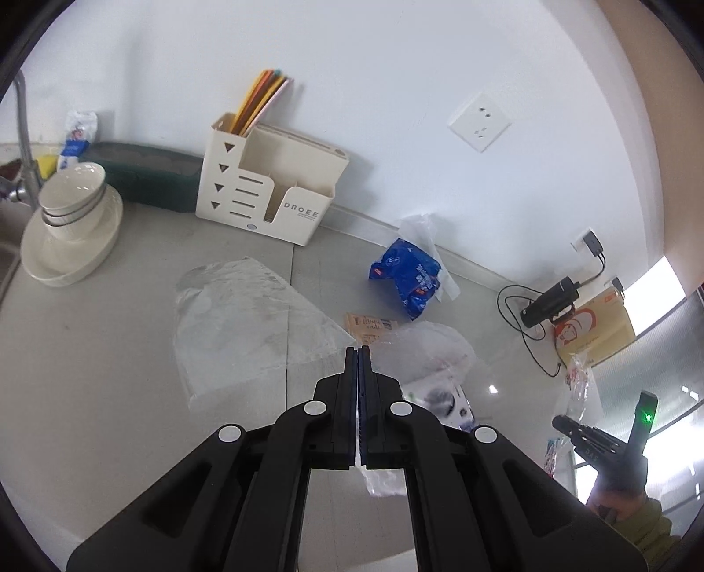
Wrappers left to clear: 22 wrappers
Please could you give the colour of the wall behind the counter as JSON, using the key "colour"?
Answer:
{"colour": "white"}
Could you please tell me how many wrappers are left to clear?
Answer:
22 wrappers
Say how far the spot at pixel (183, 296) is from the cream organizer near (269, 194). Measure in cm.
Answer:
19.1 centimetres
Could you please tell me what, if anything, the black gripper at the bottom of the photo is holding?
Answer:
The gripper's jaws are closed and don't appear to be holding anything.
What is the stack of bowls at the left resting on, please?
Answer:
A larger white dish
